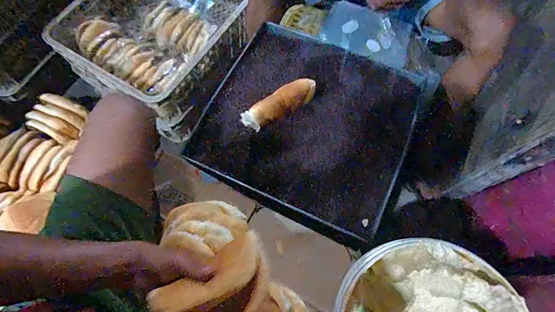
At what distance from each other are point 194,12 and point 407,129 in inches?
29.52

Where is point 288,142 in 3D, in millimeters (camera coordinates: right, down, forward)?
(24, -31, 709)

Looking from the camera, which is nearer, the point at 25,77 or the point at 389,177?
the point at 389,177

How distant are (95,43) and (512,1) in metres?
1.149

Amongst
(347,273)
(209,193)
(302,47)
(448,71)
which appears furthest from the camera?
(448,71)

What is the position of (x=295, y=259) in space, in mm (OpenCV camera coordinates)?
(35, 204, 618)

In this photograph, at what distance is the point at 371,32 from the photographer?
33.66 inches

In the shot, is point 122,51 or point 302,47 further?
point 122,51

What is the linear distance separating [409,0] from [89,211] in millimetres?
919

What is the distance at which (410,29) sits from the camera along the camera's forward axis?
0.904 m

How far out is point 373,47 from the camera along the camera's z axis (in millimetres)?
834

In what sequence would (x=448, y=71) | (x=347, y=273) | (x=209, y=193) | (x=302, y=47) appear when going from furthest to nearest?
(x=448, y=71)
(x=302, y=47)
(x=209, y=193)
(x=347, y=273)

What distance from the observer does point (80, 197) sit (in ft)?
1.500

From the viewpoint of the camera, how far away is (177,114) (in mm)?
931

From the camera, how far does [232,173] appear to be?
2.275 feet

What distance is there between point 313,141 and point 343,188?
0.410ft

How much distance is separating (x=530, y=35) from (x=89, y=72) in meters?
1.168

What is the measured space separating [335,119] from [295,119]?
95 millimetres

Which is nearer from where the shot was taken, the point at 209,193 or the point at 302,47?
the point at 209,193

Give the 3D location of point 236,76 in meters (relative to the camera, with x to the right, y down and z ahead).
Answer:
(-0.105, -0.201, 0.793)

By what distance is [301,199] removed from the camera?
68.9 cm

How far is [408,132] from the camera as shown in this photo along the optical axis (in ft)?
2.447

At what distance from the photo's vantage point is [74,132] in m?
0.992
